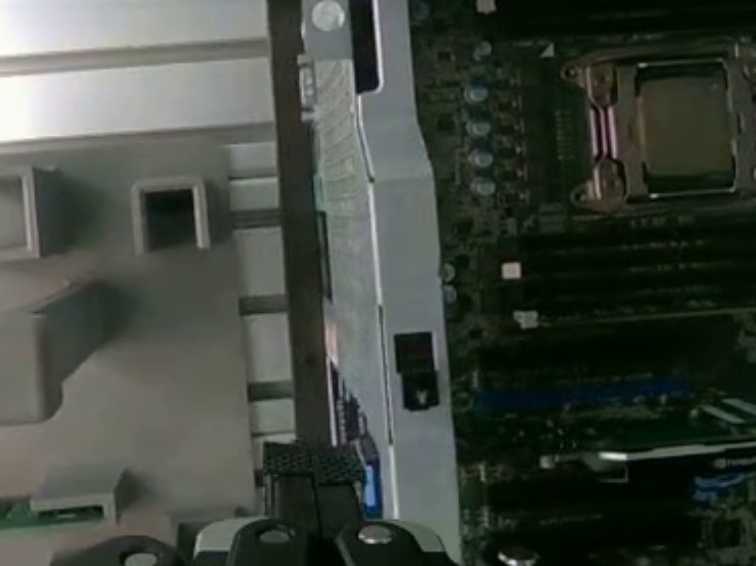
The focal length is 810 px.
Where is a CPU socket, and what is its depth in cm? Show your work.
Location: (681, 115)
Edges: (669, 44), (682, 205)
Size in the image = sqrt((682 - 669)^2 + (205 - 44)^2) = 162 px
True size ≈ 7.2 cm
Distance = focal length * true size / size in the image = 810 * 7.2 / 162 = 36.0 cm
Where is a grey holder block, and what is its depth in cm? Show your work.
Location: (11, 363)
Edges: (14, 314), (50, 418)
Size in the image = sqrt((50 - 14)^2 + (418 - 314)^2) = 110 px
True size ≈ 3.1 cm
Distance = focal length * true size / size in the image = 810 * 3.1 / 110 = 22.8 cm
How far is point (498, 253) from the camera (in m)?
0.36
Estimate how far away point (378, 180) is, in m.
0.21
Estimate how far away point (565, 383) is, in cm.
35.5
